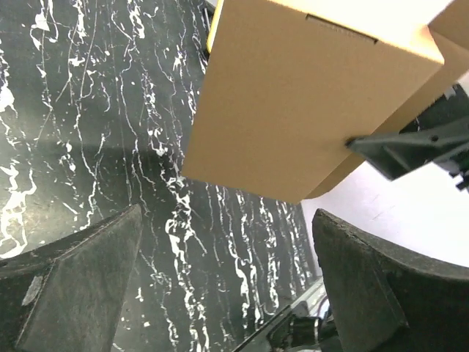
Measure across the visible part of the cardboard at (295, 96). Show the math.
Real span ≈ 17.8 cm
Endpoints: (207, 74), (386, 119)
Span in pixels = √((386 − 207)² + (119 − 74)²) = 185 px
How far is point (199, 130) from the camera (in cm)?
31.6
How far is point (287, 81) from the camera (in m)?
0.256
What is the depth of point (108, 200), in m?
0.330
